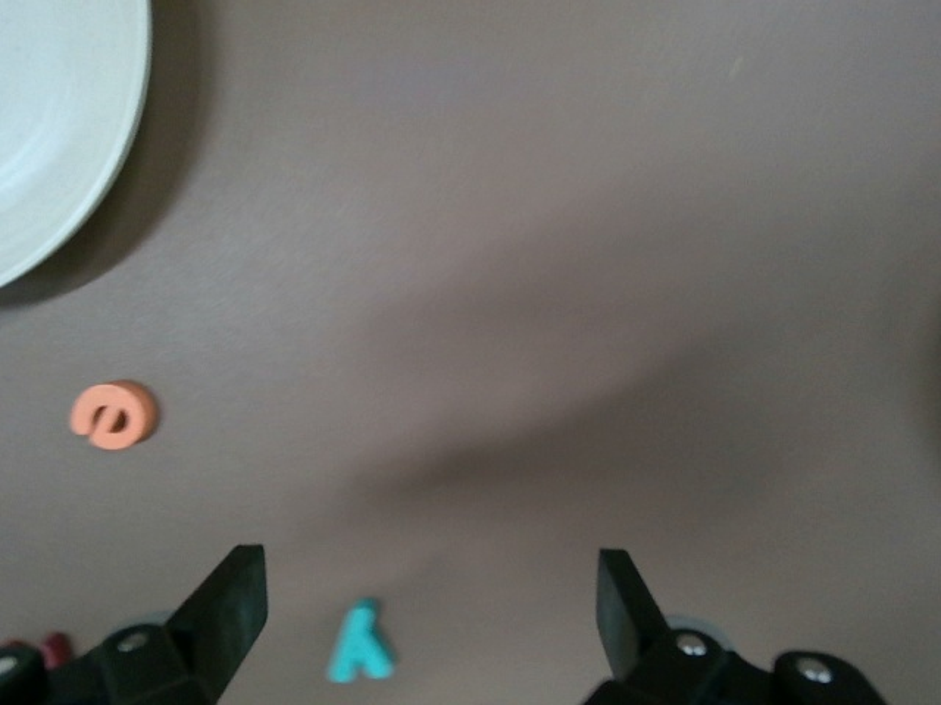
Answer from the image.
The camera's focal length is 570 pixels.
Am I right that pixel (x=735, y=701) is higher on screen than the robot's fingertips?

No.

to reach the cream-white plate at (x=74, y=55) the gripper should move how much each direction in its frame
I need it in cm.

Move the gripper 12.5 cm left, 15.8 cm up and 4.8 cm forward.

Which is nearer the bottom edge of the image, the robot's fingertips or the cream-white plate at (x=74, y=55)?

The robot's fingertips are nearer the bottom of the image than the cream-white plate at (x=74, y=55).

